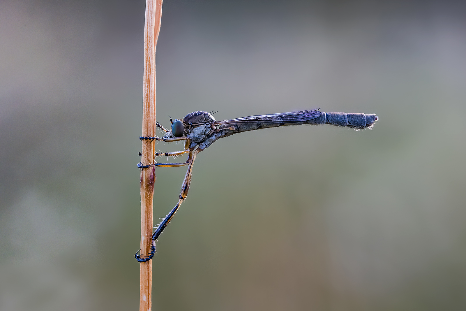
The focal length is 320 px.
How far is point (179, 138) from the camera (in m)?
0.021
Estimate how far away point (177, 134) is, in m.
0.021
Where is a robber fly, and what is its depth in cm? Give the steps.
Pixel: (214, 129)
Edges: (138, 167), (374, 114)
Apparent span = sqrt((374 - 138)^2 + (167 - 114)^2) = 242 px
Actual span ≈ 1.7 cm
Distance = focal length * actual span / apparent span = 320 * 1.7 / 242 = 2.2 cm
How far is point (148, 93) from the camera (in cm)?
1.7
